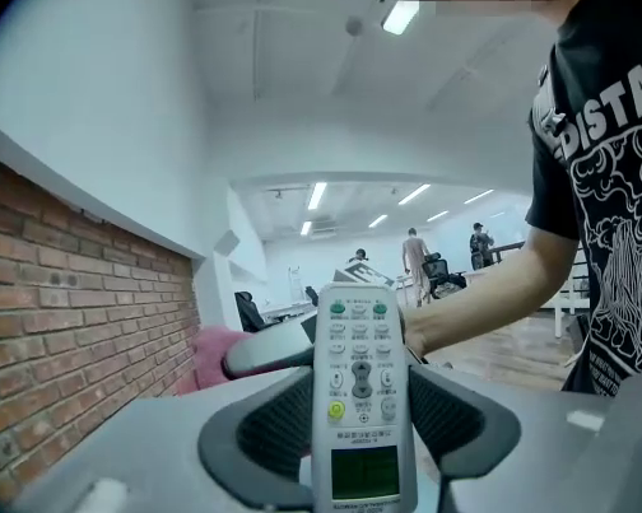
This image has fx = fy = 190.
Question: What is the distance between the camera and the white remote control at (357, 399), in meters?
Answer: roughly 0.074 meters

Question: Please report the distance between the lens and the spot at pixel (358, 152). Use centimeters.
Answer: roughly 201.3 centimeters

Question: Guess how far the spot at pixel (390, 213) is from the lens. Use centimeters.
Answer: roughly 466.1 centimeters

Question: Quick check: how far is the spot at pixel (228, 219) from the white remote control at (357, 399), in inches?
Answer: roughly 68.6 inches

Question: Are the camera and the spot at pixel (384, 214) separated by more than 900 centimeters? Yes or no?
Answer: no

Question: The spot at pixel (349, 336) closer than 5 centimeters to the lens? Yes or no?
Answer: no

